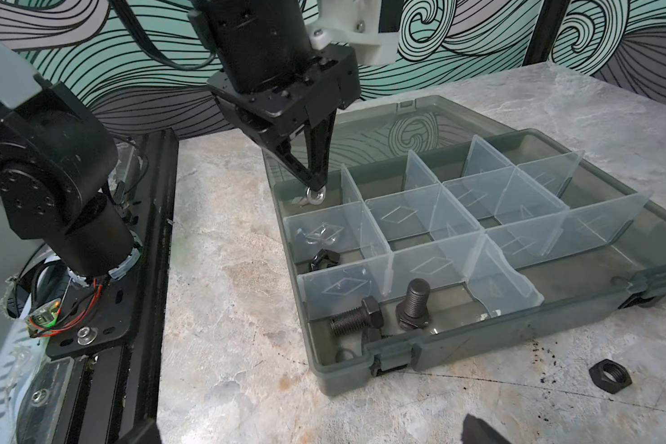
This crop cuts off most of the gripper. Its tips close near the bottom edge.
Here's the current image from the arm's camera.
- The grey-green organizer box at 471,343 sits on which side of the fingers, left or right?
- right
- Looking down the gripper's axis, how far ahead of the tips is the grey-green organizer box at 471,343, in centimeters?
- around 9.7 cm
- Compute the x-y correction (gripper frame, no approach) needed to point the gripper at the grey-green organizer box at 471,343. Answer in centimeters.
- right 11.2 cm, down 4.9 cm
